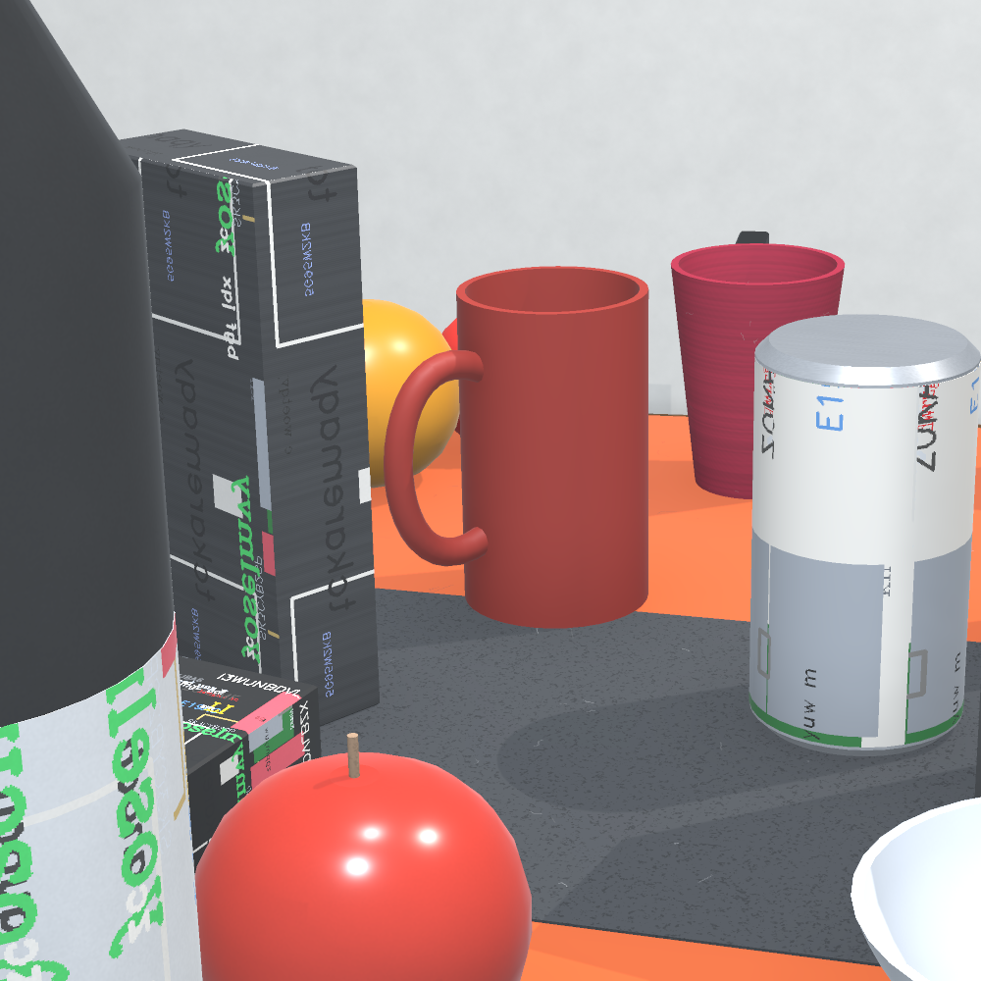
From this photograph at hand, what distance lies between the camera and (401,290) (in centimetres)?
413.1

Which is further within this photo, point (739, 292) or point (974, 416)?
point (739, 292)

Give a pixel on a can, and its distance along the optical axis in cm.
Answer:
(861, 531), 65.4 cm

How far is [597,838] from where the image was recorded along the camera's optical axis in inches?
25.10

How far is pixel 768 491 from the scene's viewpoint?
0.670 metres

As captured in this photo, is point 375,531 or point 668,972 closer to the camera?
point 668,972

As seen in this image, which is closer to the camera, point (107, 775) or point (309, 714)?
point (107, 775)

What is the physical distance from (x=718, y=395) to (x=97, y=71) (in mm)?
3385

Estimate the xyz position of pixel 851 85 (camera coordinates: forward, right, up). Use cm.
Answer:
(386.3, 61.5, 69.0)

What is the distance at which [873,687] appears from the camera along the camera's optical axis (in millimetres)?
670

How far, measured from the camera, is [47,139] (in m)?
0.344

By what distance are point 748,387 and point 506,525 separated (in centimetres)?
15.3

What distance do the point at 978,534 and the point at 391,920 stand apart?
0.430 meters

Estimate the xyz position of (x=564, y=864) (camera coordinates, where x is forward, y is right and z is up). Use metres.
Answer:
(0.624, 0.020, -0.103)

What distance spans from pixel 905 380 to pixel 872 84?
130.93 inches

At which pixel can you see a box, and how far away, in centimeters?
(263, 409), 66.6 centimeters

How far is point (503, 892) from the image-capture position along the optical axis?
0.509 metres

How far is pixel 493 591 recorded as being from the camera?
2.576 ft

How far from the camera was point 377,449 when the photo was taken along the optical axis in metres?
0.890
